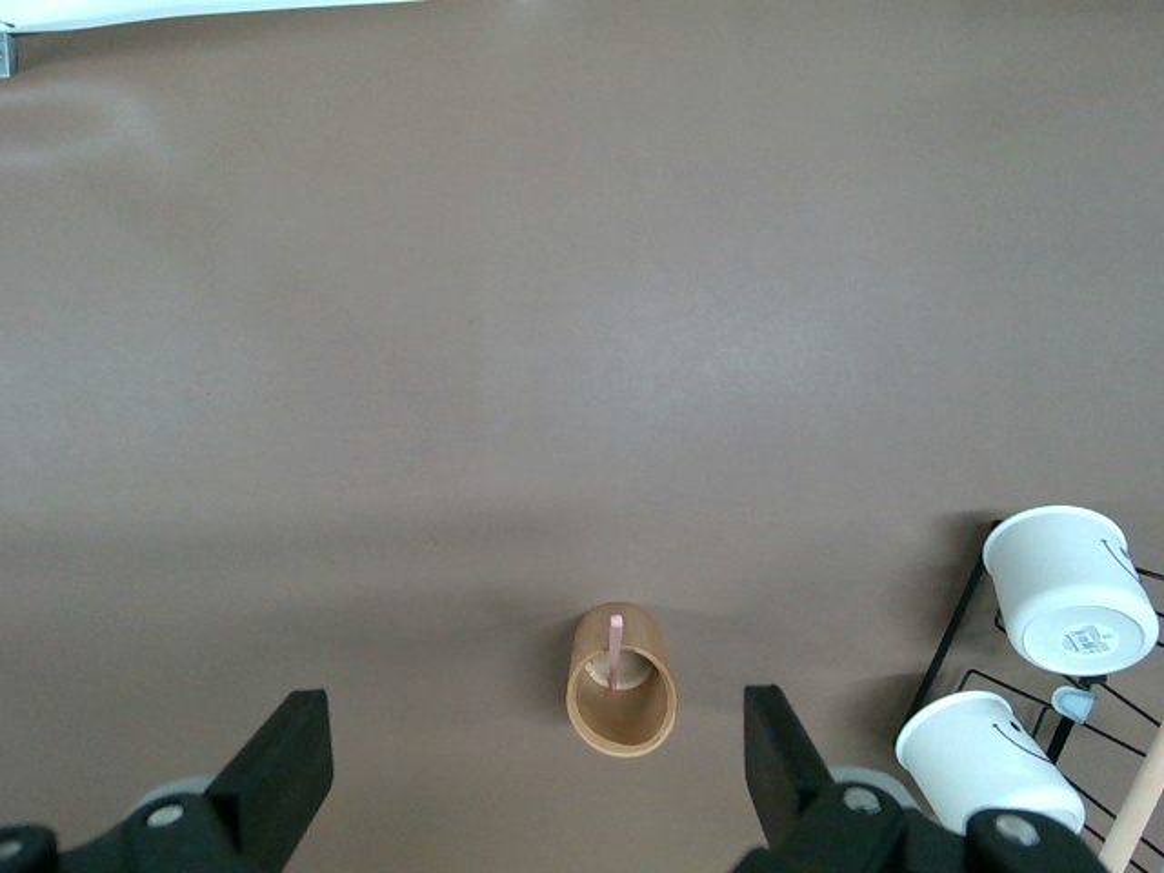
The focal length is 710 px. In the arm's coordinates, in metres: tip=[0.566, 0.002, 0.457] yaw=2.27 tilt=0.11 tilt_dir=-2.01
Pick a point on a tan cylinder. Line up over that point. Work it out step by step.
Tan cylinder: at (624, 722)
Going straight down, the gripper lands at: (593, 497)
Offset right in the picture: about 0.025 m
Offset up in the picture: about -0.167 m
Picture right, in the arm's axes = (cos(yaw), sin(yaw)) = (cos(2.27), sin(2.27)) = (-0.644, 0.765)
Picture up, in the arm's axes = (-sin(yaw), cos(yaw)) = (-0.765, -0.644)
Move = offset right * picture right + offset up * picture up = 0.025 * (-0.644, 0.765) + (-0.167) * (-0.765, -0.644) = (0.112, 0.127) m
New position = tip + move = (0.566, 0.002) + (0.112, 0.127) = (0.678, 0.129) m
Length of the move = sqrt(0.112^2 + 0.127^2) = 0.169 m
Already lined up (within 0.02 m)? 0.169 >= 0.02, so no
